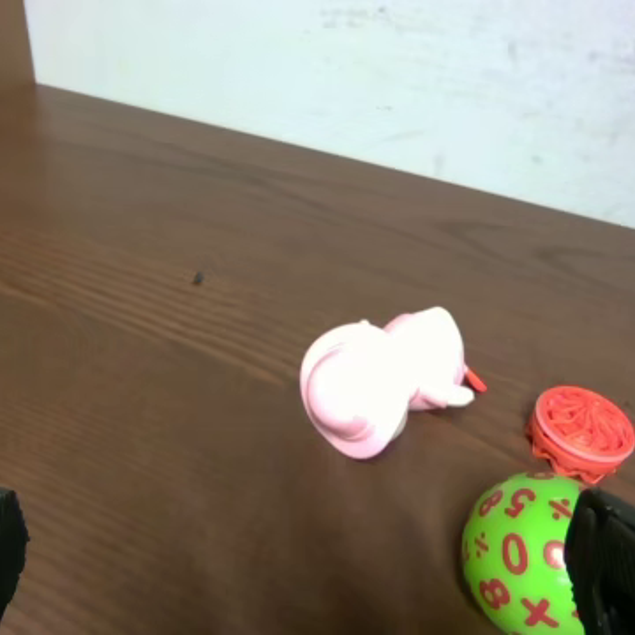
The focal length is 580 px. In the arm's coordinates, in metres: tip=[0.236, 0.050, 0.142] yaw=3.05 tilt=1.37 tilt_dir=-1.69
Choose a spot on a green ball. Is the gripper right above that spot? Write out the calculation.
Green ball: pixel (519, 584)
Where the gripper would land: below the picture
Offset right in the picture ≈ 0.099 m
Offset up in the picture ≈ 0.049 m
Picture right, in the arm's axes = (cos(yaw), sin(yaw)) = (cos(3.05), sin(3.05)) = (-0.996, 0.091)
Picture up, in the arm's axes = (-sin(yaw), cos(yaw)) = (-0.091, -0.996)
Move = offset right · picture right + offset up · picture up = 0.099 · (-0.996, 0.091) + 0.049 · (-0.091, -0.996) = (-0.103, -0.040) m
Goal = tip + move = (0.236, 0.050) + (-0.103, -0.040) = (0.133, 0.010) m
Distance to move = √((-0.103)² + (-0.040)²) = 0.110 m
Lined up (within 0.02 m)? 0.110 ≥ 0.02, so no
